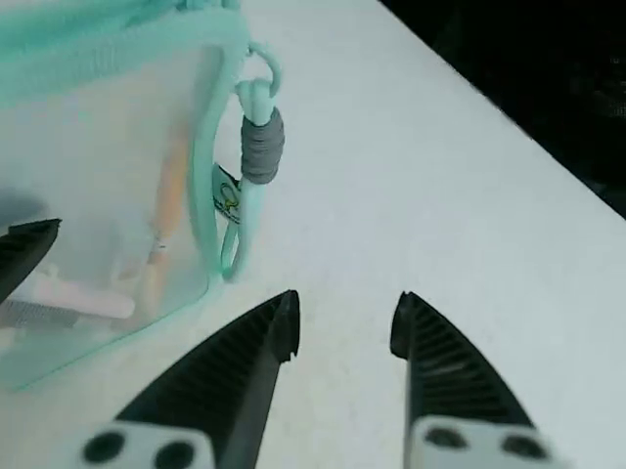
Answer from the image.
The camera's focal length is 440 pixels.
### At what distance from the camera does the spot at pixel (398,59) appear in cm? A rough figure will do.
40

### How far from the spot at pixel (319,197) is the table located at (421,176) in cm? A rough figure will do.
9

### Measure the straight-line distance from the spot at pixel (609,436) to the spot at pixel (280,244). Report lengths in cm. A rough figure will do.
27

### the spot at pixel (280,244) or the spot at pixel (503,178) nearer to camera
spot at pixel (280,244)

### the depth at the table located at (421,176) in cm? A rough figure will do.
36

